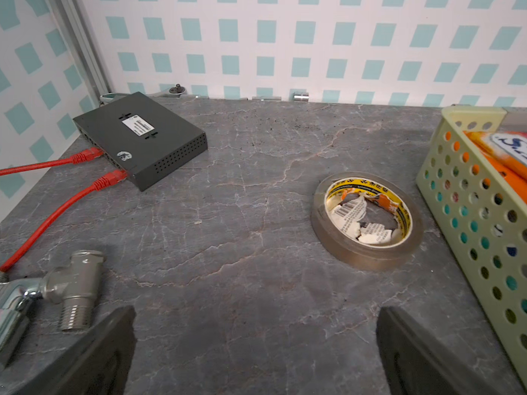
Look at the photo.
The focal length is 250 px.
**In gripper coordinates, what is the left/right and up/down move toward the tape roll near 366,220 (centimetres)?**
right by 11.6 centimetres, then down by 6.1 centimetres

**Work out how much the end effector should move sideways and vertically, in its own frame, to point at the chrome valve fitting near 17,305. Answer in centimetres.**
left by 16.9 centimetres, then down by 6.9 centimetres

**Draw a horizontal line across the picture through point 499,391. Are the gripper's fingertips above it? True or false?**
true

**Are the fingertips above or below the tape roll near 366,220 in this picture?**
below

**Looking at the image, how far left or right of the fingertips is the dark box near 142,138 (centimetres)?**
left by 13.5 centimetres

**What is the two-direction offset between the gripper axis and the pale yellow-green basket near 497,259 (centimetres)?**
right by 18.1 centimetres, then down by 4.5 centimetres

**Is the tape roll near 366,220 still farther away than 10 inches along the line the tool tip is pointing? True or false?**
false

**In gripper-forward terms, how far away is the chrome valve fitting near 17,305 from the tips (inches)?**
2.4 inches

